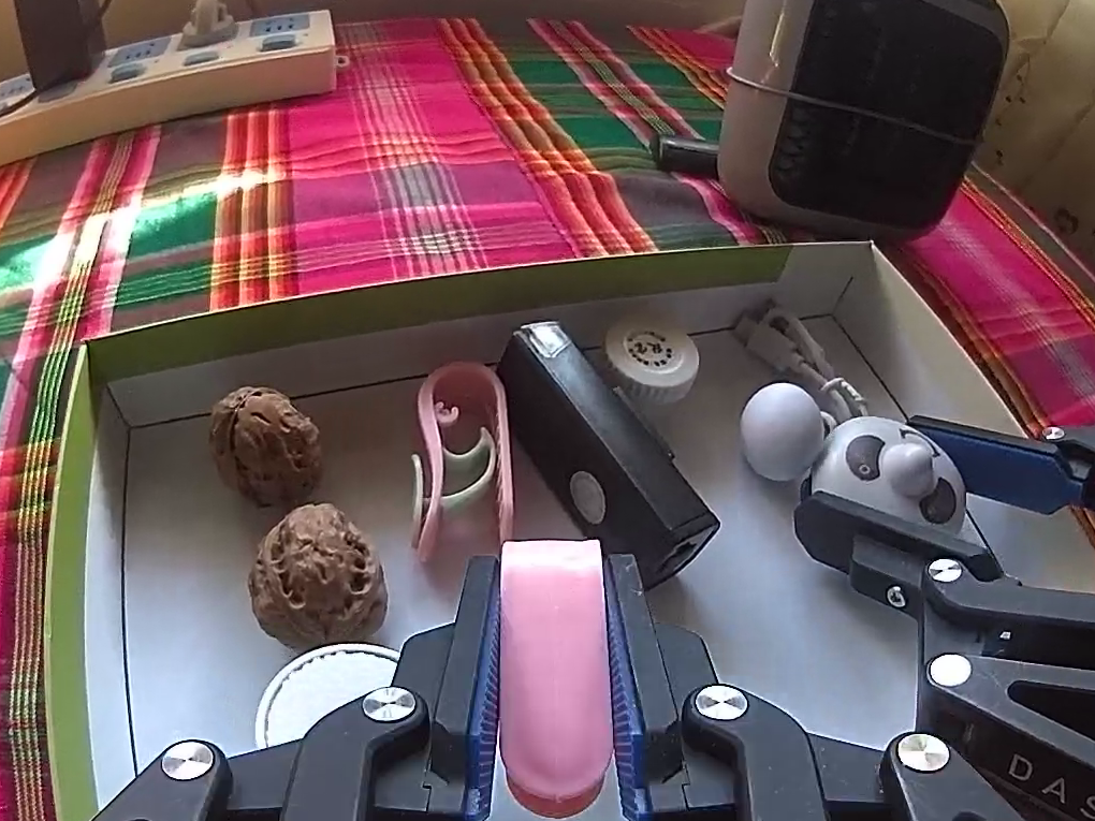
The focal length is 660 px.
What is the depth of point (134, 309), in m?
0.187
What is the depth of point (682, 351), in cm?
17.6
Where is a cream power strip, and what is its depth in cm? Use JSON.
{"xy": [277, 58], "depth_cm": 27.2}
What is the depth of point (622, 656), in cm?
9.0
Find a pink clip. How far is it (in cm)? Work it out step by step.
Pixel: (462, 401)
Endpoints: (413, 462), (509, 461)
Apparent size = √((509 - 413)² + (462 - 461)²) = 96 px
Physical size ≈ 2.2 cm
Distance from the camera = focal length · physical size / apparent size = 660 · 2.2 / 96 = 15.1 cm
